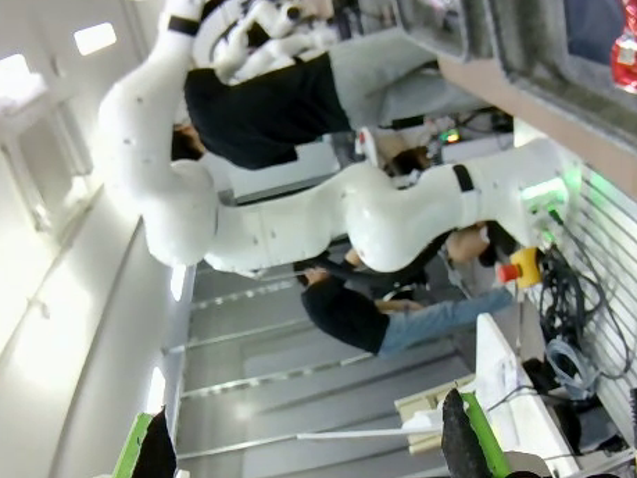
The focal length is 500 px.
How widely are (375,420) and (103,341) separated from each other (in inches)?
79.36

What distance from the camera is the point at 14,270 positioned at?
2.27 meters

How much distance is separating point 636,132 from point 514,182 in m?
0.50

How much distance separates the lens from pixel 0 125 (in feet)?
7.88

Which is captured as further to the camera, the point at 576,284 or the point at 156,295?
the point at 156,295

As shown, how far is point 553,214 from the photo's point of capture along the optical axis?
0.83 m

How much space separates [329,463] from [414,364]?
107.9 cm

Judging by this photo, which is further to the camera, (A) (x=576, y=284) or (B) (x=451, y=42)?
(A) (x=576, y=284)

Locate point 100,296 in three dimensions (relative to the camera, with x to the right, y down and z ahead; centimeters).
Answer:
(-142.5, 36.2, 309.6)

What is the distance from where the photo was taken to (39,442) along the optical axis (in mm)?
2035

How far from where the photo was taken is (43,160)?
2802 millimetres

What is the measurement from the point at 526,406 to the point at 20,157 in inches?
109.70

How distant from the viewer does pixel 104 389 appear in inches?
110.42

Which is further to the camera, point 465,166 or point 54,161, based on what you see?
point 54,161

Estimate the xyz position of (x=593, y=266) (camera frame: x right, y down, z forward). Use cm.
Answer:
(47.3, 3.8, 78.4)

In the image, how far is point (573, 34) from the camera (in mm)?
453

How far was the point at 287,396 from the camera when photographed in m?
3.79

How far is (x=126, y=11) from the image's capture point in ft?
16.43

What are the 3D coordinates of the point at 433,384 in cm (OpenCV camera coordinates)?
(91.5, 112.2, 379.9)

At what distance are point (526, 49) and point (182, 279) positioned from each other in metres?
4.46

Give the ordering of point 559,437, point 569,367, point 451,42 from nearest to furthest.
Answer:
point 451,42 → point 559,437 → point 569,367

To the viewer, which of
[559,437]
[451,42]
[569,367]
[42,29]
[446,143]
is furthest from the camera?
[42,29]

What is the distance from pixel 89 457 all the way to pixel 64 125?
2.19 metres
